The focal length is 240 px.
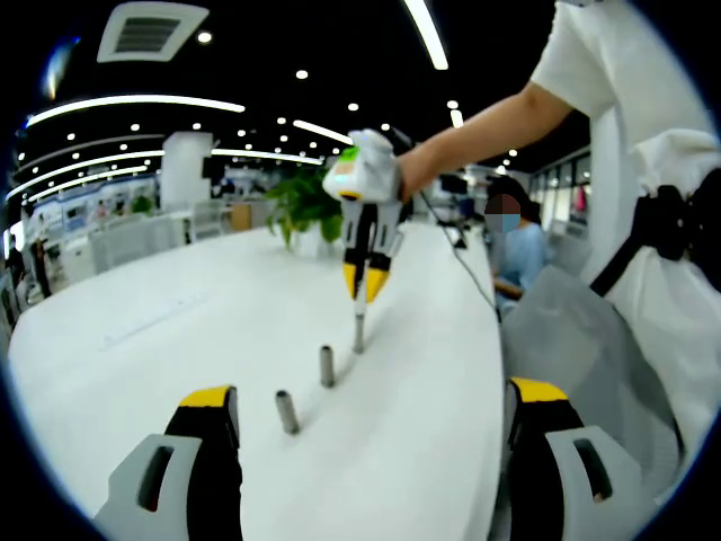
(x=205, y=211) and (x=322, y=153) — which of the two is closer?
(x=205, y=211)

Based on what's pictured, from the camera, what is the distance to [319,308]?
1.485 ft

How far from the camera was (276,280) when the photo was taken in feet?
1.87

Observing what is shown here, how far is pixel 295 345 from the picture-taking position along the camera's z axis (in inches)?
13.15

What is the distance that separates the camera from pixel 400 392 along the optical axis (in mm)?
262

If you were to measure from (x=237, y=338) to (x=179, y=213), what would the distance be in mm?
3026

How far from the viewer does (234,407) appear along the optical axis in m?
0.08

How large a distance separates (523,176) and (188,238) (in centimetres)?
742.8

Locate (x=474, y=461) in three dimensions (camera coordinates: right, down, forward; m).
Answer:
(0.104, 0.180, 0.163)

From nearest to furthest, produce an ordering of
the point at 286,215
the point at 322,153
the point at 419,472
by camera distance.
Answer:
the point at 419,472
the point at 286,215
the point at 322,153

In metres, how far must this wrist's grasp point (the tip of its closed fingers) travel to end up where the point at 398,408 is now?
0.15

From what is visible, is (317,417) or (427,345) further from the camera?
(427,345)

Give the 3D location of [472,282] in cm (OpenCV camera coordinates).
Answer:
(30.0, 1.7, 64.4)

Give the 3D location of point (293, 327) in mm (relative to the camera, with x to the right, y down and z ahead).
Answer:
(-125, 85, 380)

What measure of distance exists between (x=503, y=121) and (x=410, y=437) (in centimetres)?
39.5

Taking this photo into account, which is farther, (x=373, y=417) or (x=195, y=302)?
(x=195, y=302)

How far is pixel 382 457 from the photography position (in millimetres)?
177

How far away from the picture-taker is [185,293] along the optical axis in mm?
442

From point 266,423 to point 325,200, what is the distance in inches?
23.92

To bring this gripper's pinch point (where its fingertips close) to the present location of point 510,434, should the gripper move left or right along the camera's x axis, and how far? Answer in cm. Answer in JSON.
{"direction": "right", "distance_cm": 5.3}

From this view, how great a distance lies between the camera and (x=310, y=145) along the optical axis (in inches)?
209.48

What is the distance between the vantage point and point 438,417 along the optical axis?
223 millimetres

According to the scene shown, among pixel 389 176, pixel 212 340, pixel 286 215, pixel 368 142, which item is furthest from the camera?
pixel 286 215

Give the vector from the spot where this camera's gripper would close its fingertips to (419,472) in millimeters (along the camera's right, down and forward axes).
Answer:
(43, 119, 43)

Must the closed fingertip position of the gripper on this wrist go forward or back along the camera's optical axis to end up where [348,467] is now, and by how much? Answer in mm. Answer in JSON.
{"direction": "forward", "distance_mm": 48}

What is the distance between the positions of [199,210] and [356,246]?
3.02m

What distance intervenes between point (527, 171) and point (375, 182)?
7.02 meters
